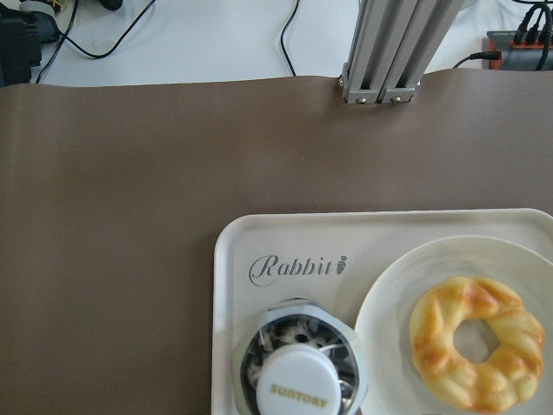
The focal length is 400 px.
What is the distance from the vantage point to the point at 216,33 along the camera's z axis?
54.2 centimetres

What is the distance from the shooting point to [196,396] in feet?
1.121

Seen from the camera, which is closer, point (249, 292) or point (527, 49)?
point (249, 292)

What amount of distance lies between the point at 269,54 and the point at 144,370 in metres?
0.403

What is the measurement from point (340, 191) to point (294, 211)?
0.047 meters

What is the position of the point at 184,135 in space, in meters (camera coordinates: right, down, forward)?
(-0.090, -0.071, 0.394)

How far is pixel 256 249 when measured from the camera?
0.365 metres

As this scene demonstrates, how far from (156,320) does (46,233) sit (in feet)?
0.445

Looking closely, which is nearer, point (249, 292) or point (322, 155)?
point (249, 292)

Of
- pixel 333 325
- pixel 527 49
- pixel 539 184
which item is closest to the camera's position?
pixel 333 325

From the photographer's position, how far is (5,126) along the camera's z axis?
40.2 centimetres

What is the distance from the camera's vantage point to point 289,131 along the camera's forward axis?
389mm

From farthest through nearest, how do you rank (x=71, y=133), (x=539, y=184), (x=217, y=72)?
(x=217, y=72)
(x=71, y=133)
(x=539, y=184)

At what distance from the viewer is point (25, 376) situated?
1.153ft

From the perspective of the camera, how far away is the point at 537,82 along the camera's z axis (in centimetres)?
38.8

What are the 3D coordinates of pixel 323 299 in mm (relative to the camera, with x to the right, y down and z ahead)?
(41, 81, 352)

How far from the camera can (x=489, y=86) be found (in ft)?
1.275

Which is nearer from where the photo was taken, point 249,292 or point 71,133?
point 249,292

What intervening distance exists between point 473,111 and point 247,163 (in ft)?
0.729

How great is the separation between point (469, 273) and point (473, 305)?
2.9 cm

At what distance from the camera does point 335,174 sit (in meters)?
0.377

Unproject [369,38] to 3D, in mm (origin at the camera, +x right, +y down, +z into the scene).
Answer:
(69, -125, 298)
